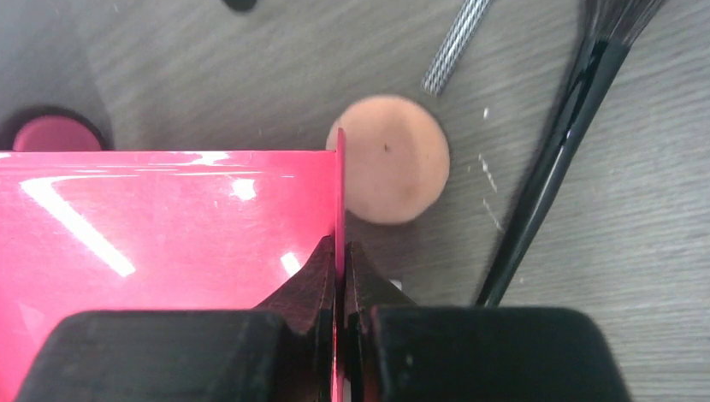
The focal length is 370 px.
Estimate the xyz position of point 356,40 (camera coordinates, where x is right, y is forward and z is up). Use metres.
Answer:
(0.001, 0.177, 0.077)

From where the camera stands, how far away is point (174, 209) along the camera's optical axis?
0.517 feet

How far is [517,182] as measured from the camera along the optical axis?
0.16m

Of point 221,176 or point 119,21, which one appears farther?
point 119,21

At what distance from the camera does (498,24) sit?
0.495 ft

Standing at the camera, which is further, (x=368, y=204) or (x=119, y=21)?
(x=119, y=21)

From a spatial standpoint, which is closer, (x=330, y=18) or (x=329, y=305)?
(x=329, y=305)

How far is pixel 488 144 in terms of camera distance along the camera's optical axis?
0.16m

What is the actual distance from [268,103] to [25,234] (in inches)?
5.09

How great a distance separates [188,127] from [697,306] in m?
0.26

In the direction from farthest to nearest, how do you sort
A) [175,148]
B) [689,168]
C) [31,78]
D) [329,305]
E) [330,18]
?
[31,78], [175,148], [330,18], [689,168], [329,305]

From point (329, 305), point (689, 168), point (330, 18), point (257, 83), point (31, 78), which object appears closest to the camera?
point (329, 305)

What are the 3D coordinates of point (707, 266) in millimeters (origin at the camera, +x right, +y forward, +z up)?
(126, 133, -23)

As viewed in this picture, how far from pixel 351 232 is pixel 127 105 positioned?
7.41 inches

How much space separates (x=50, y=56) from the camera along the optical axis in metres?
0.28

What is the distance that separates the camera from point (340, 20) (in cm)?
17.9

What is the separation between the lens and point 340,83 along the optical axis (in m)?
0.18

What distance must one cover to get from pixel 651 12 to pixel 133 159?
0.653 ft

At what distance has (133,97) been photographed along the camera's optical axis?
0.819ft

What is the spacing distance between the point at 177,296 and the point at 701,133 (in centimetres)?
21.4

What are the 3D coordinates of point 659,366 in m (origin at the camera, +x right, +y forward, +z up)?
(0.117, 0.142, -0.064)

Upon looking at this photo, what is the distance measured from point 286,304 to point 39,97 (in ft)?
1.13

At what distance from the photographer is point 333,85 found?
18.5 centimetres
